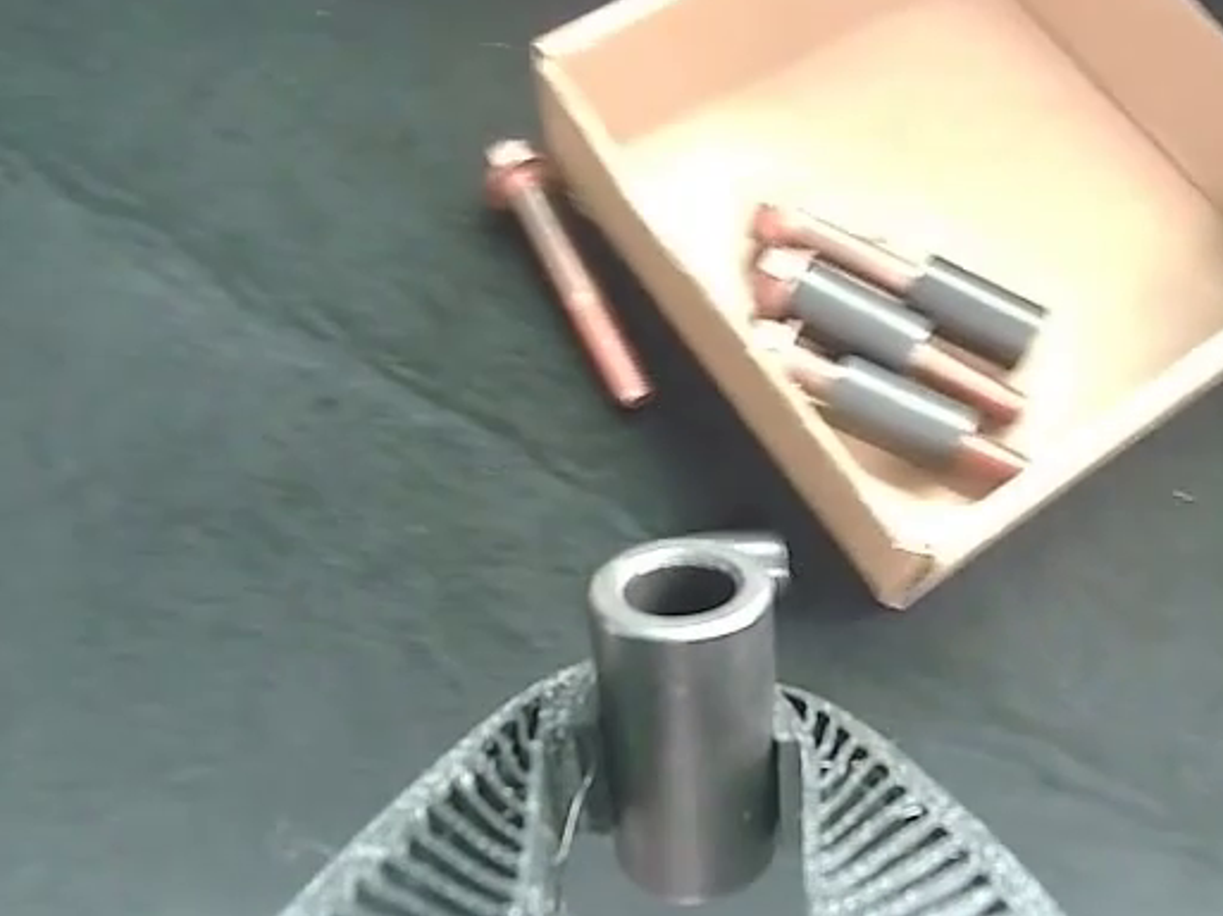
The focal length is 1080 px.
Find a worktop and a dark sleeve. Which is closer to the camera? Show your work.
Worktop: pixel (261, 516), depth ≈ 27.8 cm
Dark sleeve: pixel (683, 781), depth ≈ 12.0 cm
Compare the depths: 12.0 < 27.8
Closer to the camera: dark sleeve
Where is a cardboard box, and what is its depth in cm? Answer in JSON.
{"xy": [926, 134], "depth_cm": 33.5}
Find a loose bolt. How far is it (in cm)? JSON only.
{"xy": [570, 280], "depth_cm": 29.9}
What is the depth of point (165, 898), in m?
0.24
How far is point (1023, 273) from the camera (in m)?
0.32
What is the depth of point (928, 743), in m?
0.27
